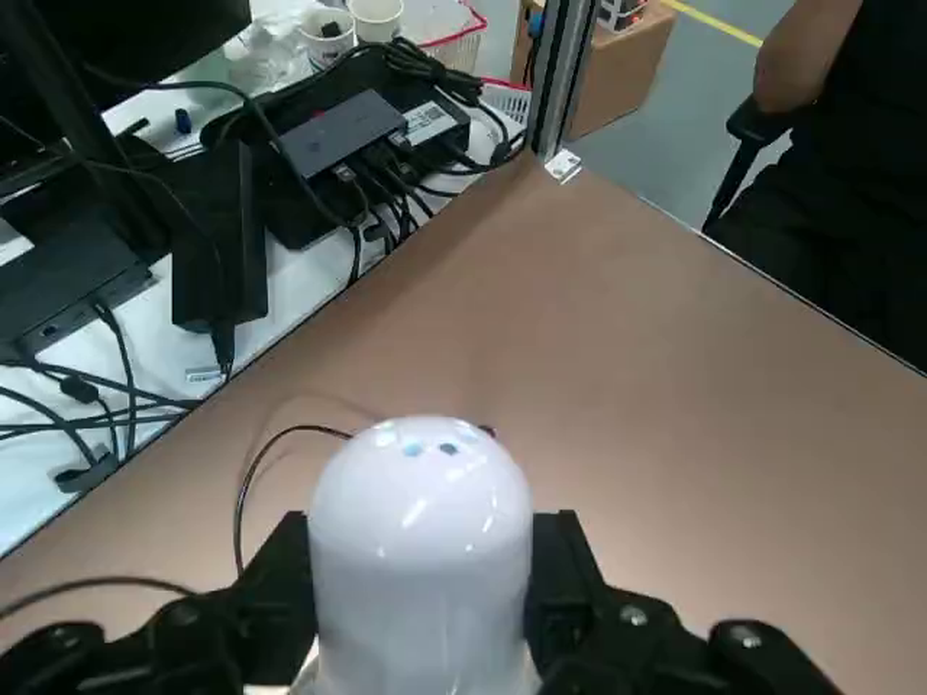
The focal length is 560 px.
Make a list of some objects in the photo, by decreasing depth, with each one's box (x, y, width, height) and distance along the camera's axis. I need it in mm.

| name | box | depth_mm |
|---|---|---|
| cardboard box | [510, 0, 165, 139] | 1691 |
| clear plastic bag | [225, 1, 95, 93] | 747 |
| paper cup | [300, 7, 55, 63] | 714 |
| black power adapter | [159, 142, 109, 191] | 524 |

